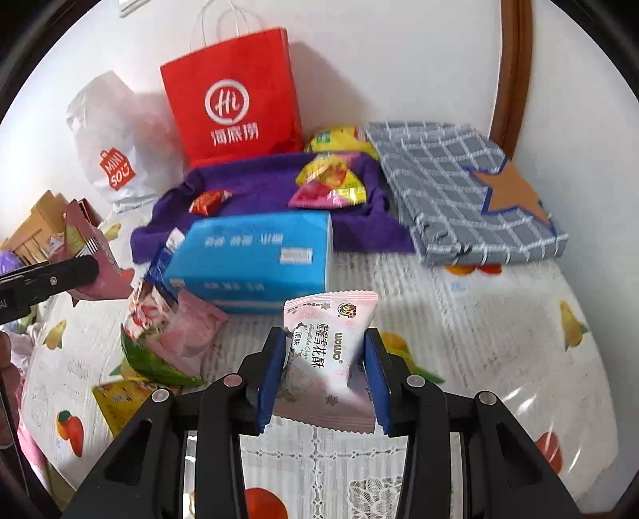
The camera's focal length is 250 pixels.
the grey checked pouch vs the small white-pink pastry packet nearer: the small white-pink pastry packet
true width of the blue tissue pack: 4 inches
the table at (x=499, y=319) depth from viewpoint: 8 inches
